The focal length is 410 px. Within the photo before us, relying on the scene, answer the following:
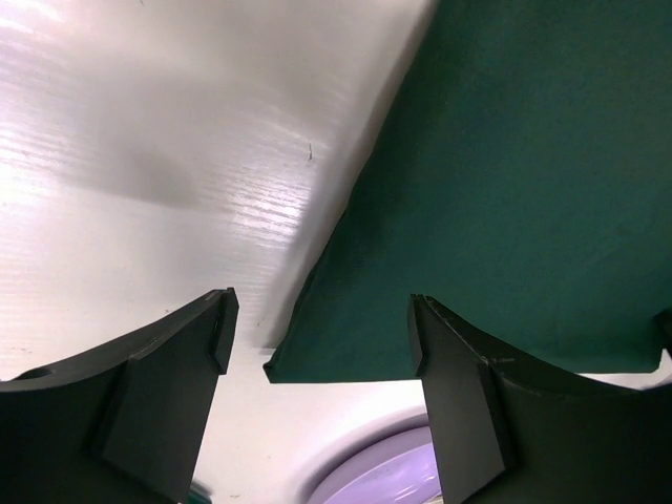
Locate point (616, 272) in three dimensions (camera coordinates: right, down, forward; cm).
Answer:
(21.6, 1.3, 31.4)

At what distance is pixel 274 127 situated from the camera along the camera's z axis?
15.2 centimetres

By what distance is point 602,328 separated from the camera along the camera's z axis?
361 millimetres

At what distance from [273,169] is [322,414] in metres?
0.212

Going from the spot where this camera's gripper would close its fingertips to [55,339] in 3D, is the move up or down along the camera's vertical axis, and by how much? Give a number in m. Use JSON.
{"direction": "down", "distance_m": 0.019}

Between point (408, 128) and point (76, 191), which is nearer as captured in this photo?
point (76, 191)

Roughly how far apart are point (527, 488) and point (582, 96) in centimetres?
18.8

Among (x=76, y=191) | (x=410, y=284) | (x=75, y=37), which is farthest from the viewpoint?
(x=410, y=284)

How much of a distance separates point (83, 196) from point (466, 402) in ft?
0.452

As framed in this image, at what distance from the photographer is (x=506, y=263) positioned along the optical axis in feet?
0.831

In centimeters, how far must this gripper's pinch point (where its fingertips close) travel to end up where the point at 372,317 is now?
9.0

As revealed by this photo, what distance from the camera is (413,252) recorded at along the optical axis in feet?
0.709

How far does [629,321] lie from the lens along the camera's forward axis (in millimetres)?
375

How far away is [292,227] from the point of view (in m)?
0.185

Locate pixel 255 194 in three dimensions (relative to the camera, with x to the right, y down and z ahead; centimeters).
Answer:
(-3.3, -2.5, 16.7)

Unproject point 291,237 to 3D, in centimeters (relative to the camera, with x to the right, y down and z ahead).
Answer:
(-2.0, -0.8, 18.9)

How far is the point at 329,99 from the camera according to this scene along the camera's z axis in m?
0.153

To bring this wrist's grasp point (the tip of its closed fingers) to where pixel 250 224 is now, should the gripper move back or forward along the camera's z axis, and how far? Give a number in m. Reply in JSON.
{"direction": "forward", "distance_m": 0.026}

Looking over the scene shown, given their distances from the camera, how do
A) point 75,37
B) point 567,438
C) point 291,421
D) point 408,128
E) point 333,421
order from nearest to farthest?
point 567,438, point 75,37, point 408,128, point 291,421, point 333,421

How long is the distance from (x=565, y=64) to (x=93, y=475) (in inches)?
8.41

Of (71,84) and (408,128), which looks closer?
(71,84)

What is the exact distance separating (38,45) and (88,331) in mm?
116

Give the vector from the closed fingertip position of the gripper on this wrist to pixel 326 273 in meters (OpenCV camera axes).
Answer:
(0.001, -0.008, 0.058)

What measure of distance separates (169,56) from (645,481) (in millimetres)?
144

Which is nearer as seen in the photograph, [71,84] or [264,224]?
[71,84]

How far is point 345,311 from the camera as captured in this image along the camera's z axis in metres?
0.223

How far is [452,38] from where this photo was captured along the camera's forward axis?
154 millimetres
